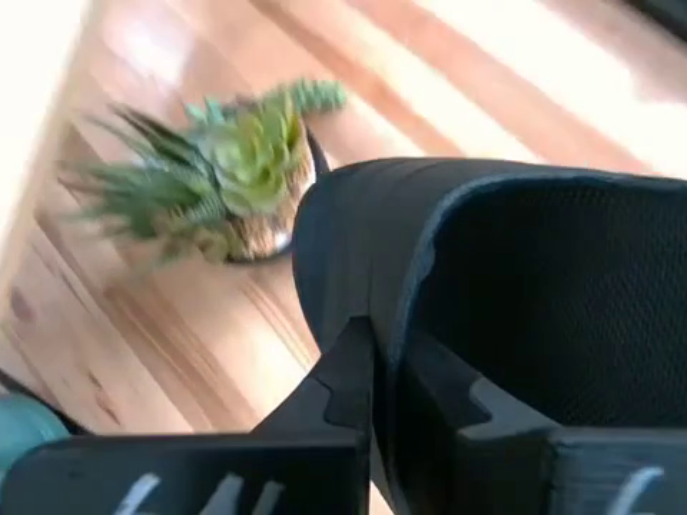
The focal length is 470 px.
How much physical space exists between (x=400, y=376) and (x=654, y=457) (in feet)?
0.17

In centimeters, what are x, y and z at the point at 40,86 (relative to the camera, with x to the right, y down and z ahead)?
(-14.6, -8.3, 22.2)

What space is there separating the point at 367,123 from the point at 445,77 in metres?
0.06

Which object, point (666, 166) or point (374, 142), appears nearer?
point (666, 166)

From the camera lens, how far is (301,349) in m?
0.33

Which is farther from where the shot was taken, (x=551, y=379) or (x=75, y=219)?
(x=75, y=219)

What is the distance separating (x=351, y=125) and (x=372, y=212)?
0.23 m

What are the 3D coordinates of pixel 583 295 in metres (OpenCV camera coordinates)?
(0.068, 0.011, 0.132)

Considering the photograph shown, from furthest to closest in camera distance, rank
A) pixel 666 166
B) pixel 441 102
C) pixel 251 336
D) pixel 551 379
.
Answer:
pixel 251 336, pixel 441 102, pixel 666 166, pixel 551 379

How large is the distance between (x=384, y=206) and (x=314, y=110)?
0.825 ft

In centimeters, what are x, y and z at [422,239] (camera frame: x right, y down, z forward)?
(1.4, -0.3, 8.4)

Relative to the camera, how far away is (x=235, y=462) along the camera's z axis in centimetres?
3.4

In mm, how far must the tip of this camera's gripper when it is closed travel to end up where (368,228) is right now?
27

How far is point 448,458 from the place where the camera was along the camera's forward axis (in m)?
0.06

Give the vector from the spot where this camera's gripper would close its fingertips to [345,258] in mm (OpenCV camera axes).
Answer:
(-9, -19, 17)

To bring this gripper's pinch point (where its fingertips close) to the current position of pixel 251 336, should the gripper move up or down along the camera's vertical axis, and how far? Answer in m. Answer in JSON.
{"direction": "down", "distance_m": 0.040}

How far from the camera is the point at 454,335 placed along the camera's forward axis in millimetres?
144

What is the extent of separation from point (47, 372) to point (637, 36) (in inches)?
20.18

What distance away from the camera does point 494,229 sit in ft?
0.45

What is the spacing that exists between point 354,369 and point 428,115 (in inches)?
10.66

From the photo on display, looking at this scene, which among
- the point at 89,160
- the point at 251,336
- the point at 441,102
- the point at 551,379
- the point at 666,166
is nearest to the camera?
the point at 551,379

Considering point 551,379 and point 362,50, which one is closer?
point 551,379

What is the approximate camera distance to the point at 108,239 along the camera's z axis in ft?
1.28

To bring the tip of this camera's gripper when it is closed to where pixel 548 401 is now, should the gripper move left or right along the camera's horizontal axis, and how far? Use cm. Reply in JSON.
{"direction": "right", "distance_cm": 5.0}

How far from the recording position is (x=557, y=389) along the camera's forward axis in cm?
13.5

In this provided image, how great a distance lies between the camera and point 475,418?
0.203ft

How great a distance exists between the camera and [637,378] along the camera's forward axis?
127 mm
